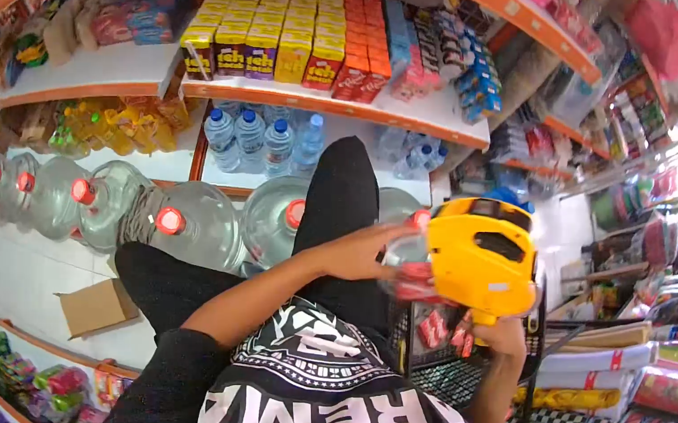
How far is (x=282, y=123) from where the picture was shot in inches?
25.05

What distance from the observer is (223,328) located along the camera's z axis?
31.2 centimetres

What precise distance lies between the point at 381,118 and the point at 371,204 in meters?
0.247

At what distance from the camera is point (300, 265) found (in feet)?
1.138

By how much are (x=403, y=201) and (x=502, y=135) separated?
1.642ft

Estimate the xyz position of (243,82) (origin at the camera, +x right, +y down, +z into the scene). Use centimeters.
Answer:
(-23.3, -30.9, 57.9)

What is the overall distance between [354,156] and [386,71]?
0.657ft

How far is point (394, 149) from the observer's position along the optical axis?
0.990 metres

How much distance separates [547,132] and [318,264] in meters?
1.266

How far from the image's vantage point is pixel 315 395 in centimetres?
21.3

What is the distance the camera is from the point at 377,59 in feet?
1.706

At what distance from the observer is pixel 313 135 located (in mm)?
744

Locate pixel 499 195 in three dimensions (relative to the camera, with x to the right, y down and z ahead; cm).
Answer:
(75.9, -6.6, 113.1)

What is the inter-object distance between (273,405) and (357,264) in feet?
0.682

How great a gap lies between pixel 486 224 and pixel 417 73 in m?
0.501

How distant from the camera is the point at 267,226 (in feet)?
2.335

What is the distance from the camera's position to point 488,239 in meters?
0.251

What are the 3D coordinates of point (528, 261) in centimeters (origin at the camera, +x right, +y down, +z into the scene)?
(18.9, 5.4, 22.4)
